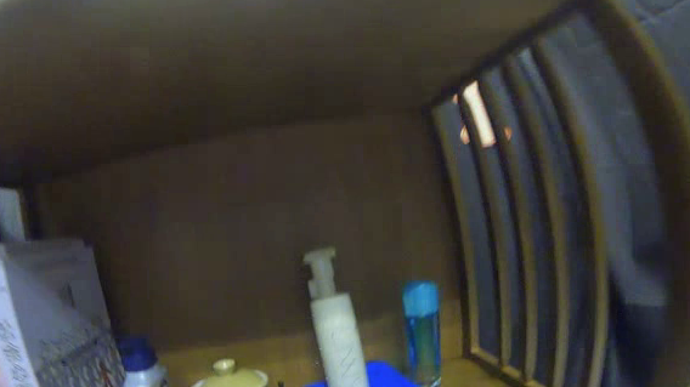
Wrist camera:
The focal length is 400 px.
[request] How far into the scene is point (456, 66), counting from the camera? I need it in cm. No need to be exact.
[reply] 35 cm.
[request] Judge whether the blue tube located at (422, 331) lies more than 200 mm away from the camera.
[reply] Yes.
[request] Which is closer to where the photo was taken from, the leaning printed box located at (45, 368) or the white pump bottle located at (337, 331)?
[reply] The leaning printed box.
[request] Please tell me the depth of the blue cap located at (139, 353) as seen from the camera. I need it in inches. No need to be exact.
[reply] 11 in.
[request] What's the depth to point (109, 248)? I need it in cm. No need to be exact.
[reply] 42 cm.
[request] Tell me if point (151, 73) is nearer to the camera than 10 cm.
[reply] No.
